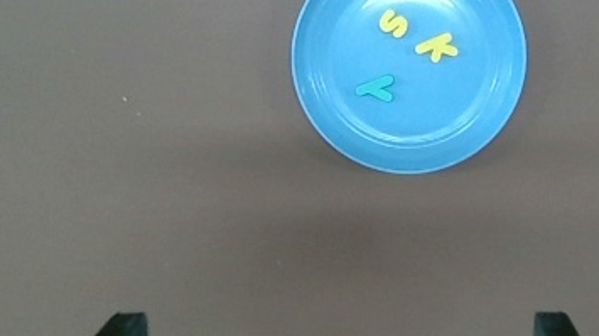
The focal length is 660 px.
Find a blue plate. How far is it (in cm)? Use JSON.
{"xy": [345, 122], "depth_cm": 57.1}
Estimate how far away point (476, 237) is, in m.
0.597
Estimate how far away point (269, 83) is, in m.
0.580
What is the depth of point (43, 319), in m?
0.608
